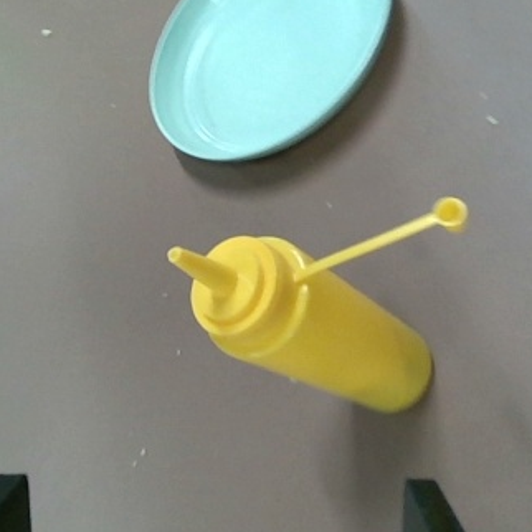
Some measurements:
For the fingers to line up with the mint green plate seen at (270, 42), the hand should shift 0.7 inches right.
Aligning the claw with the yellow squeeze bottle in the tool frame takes 0.6 inches right and 1.4 inches up.
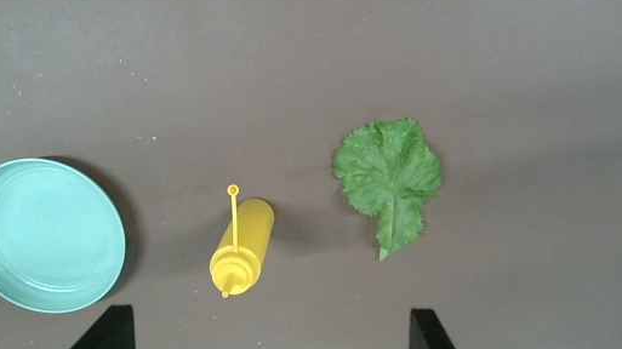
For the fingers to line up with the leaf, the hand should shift 4.2 inches right.
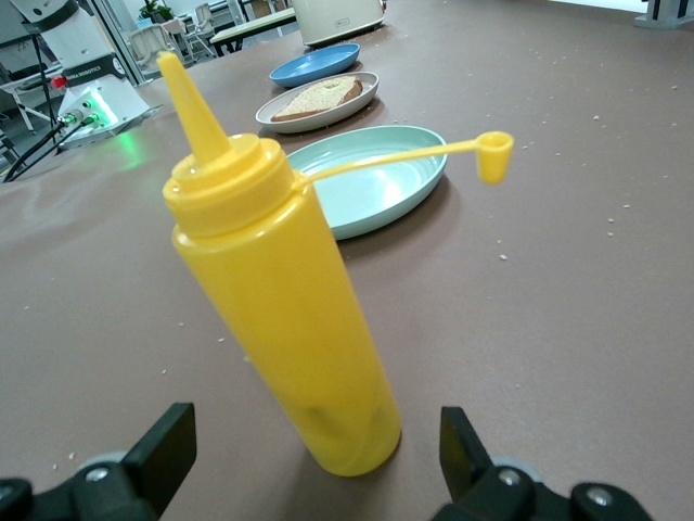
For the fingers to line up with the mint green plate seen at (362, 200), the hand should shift 1.0 inches right.
